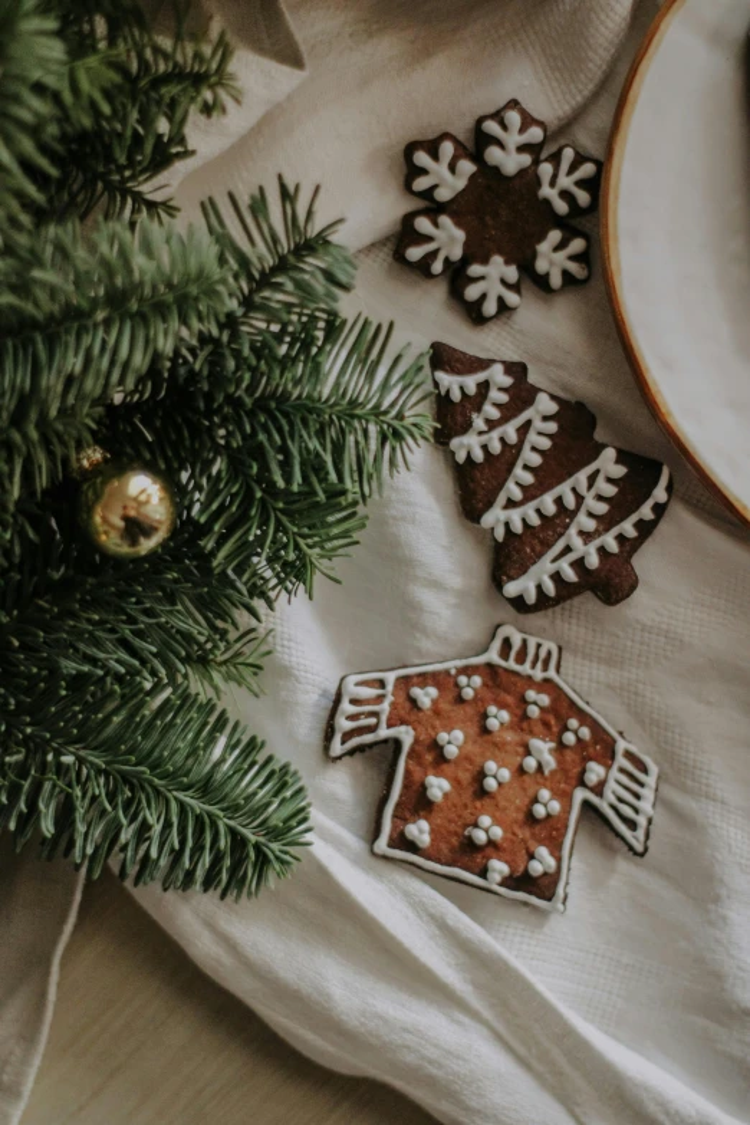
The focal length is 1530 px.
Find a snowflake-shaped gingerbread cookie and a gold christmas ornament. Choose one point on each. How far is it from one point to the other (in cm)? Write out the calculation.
Snowflake-shaped gingerbread cookie: at (499, 210), depth ≈ 54.9 cm
Gold christmas ornament: at (127, 509), depth ≈ 39.5 cm
Gap across the image ≈ 15.6 cm
Depth gap = 54.9 − 39.5 = 15.4 cm
Straight-line distance = √(gap across the image² + depth gap²) = √(15.6² + 15.4²) = 21.9 cm
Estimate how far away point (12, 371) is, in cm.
36.5
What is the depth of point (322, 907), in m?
0.525
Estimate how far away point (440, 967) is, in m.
0.528
